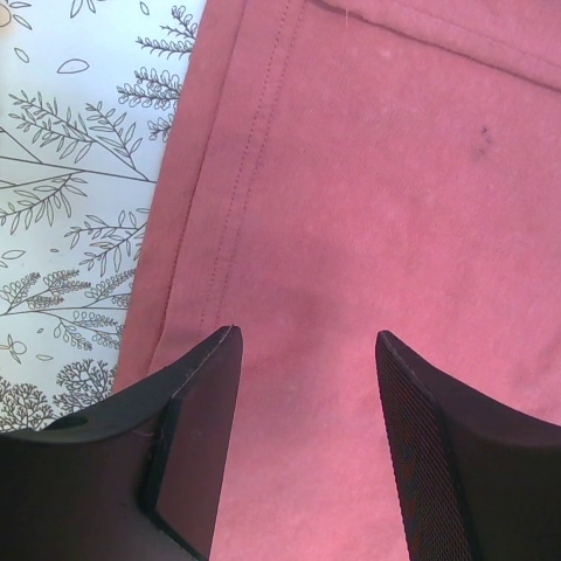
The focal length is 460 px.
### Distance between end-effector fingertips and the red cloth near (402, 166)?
around 0.083 m

